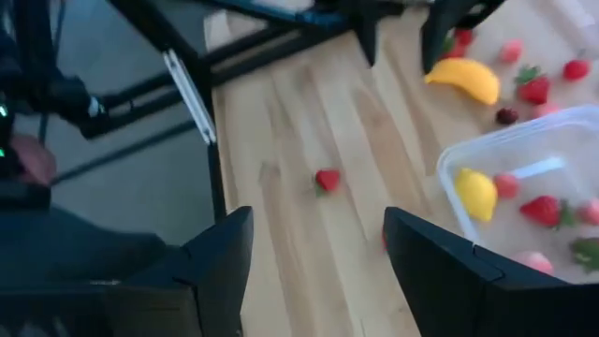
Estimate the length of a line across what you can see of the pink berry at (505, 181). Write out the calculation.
Actual span ≈ 3.0 cm
Edges: (503, 173), (511, 198)
Span in pixels = √((511 − 503)² + (198 − 173)²) = 26 px
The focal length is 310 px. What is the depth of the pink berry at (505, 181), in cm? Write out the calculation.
Depth = focal length × actual span / span in pixels = 310 × 3.0 / 26 = 35.8 cm
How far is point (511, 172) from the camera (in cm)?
36.4
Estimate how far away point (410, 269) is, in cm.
8.9
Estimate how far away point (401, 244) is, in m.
0.094
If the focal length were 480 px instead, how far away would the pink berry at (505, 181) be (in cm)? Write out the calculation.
Depth = focal length × actual span / span in pixels = 480 × 3.0 / 26 = 55.4 cm
